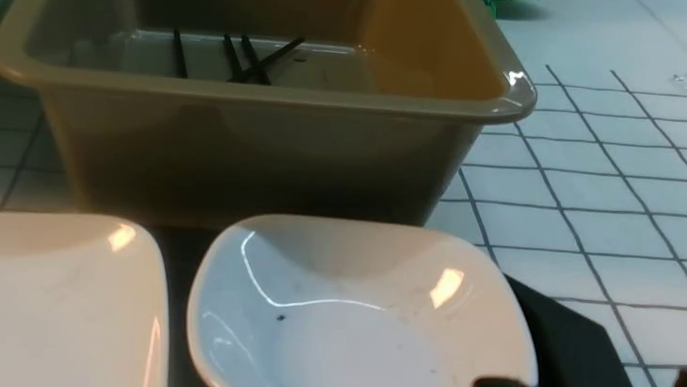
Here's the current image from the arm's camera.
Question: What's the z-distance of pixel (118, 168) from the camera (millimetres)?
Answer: Somewhere near 381 millimetres.

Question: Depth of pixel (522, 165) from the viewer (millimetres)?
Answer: Somewhere near 522 millimetres.

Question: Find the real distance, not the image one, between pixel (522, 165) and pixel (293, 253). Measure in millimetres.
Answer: I'd say 198 millimetres.

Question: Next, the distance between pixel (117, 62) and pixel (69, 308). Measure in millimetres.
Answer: It's about 244 millimetres.

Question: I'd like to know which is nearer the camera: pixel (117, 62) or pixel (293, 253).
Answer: Pixel (293, 253) is in front.

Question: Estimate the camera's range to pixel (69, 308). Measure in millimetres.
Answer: That's 350 millimetres.

